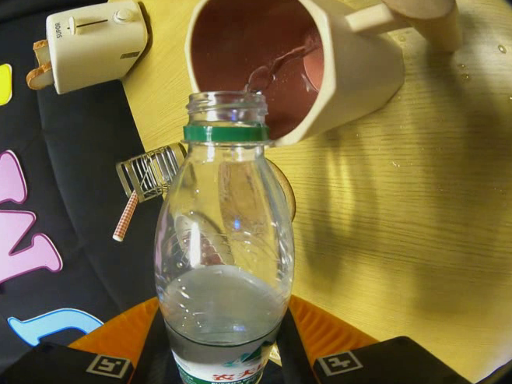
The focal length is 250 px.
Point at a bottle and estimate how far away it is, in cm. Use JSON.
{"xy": [224, 248], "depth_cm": 8.9}
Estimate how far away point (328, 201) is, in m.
0.227
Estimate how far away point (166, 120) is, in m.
0.426
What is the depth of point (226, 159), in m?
0.089
